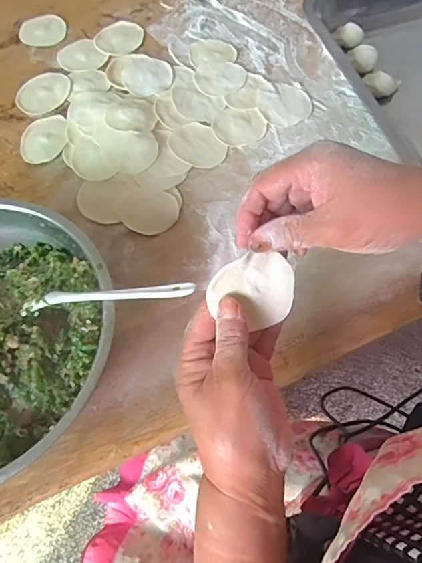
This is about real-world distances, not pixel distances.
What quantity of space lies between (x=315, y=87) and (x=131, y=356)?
378mm

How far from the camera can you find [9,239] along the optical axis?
386 mm

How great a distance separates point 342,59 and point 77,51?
33.1 cm

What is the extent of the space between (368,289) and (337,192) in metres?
0.174

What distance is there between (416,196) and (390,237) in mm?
25

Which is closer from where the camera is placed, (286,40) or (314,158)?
(314,158)

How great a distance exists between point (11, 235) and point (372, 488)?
343 mm

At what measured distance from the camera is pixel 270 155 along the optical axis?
463mm

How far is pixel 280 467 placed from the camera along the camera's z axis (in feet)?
0.855

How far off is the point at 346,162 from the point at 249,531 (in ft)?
0.702

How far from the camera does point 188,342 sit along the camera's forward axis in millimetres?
273

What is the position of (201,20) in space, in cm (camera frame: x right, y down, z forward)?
(-1.3, -35.0, 56.9)

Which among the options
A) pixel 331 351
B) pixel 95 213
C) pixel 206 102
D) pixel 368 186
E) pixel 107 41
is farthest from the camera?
pixel 107 41

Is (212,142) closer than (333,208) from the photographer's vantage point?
No

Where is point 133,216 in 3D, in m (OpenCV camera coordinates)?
(-0.079, -0.066, 0.433)

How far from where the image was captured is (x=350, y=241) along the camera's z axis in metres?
0.242

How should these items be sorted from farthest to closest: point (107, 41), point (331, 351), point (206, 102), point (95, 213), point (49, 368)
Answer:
point (107, 41) > point (206, 102) > point (95, 213) > point (331, 351) > point (49, 368)

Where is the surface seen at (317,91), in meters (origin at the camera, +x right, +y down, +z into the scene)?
(0.126, -0.223, 0.501)

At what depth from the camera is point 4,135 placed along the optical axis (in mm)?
491

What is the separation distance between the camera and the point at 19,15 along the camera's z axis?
59.3cm

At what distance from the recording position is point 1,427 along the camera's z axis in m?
0.303

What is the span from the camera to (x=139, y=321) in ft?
1.271

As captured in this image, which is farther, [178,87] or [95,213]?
[178,87]
